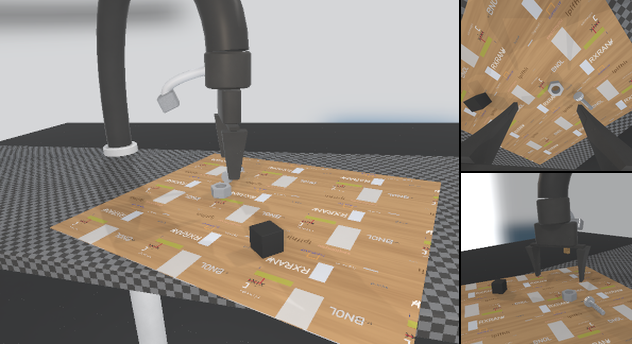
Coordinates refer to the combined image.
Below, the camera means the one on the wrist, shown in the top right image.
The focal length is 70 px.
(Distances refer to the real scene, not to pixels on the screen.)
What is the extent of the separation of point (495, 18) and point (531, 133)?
1.021 feet

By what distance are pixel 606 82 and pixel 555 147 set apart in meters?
0.288

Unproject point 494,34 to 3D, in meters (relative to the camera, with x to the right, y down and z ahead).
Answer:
(-0.100, -0.099, 0.134)

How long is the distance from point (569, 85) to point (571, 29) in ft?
0.370

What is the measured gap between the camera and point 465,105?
19.7 centimetres

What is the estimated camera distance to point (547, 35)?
0.438ft

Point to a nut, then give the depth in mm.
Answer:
(556, 92), 168 mm

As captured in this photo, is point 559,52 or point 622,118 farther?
point 622,118

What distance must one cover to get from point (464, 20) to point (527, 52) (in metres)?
0.122

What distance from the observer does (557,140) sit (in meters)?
0.250

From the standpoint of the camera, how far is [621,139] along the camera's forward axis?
4.638 ft

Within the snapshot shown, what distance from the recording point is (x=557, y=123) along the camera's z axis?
0.219 meters

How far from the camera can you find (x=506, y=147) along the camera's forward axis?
269 mm

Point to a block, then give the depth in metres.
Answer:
(478,102), 0.158 metres

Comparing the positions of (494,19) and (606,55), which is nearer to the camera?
(494,19)

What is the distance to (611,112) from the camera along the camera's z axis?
0.656ft

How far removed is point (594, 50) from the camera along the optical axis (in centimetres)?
14.2

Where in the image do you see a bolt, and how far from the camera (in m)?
[580, 96], 0.157 m

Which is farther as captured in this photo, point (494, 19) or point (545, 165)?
point (545, 165)

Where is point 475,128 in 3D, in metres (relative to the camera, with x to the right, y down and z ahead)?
(-0.237, 0.145, 0.231)
